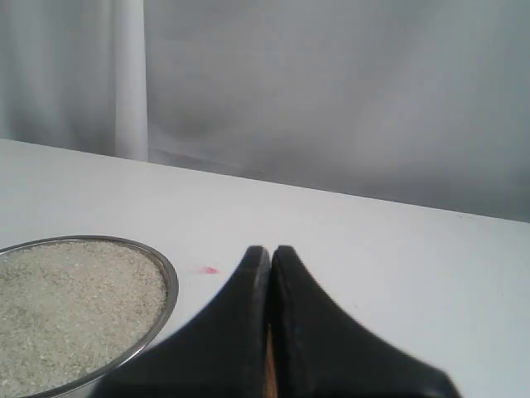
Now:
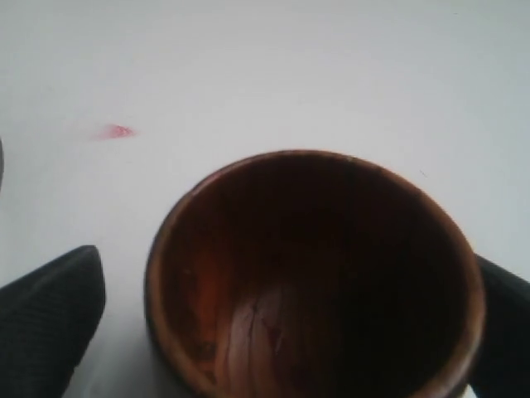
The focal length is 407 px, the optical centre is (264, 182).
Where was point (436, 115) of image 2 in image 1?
[368, 277]
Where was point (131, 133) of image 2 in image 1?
[217, 271]
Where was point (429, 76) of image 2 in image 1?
[369, 257]
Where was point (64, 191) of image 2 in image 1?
[187, 295]
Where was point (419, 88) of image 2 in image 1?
[362, 262]
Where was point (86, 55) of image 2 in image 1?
[190, 230]
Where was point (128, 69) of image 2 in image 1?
[212, 239]
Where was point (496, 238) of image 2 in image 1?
[382, 334]
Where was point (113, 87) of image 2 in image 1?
[205, 248]
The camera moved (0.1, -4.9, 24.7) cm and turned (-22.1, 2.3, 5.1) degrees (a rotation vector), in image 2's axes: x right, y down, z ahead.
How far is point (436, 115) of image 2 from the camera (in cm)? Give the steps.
In image 1: (368, 277)
Lens distortion: small
Without the rotation = (368, 277) rotated by (22.1, -2.3, -5.1) degrees = (351, 109)
Parallax in x = 351 - 436 = -85 px
Pixels from centre = 351 - 264 = 87 px
Depth = (focal length * move right - pixels from centre * move ahead) / parallax = (407 * 0.1 - 87 * 24.7) / (-85) = (40.7 - 2148.9) / (-85) = -2108.2 / (-85) = 24.8 cm
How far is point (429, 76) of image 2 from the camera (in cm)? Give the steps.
In image 1: (369, 257)
Lens distortion: small
Without the rotation = (369, 257) rotated by (22.1, -2.3, -5.1) degrees = (352, 89)
Parallax in x = 352 - 429 = -77 px
Pixels from centre = 352 - 264 = 88 px
Depth = (focal length * move right - pixels from centre * move ahead) / parallax = (407 * 0.1 - 88 * 24.7) / (-77) = (40.7 - 2173.6) / (-77) = -2132.9 / (-77) = 27.7 cm
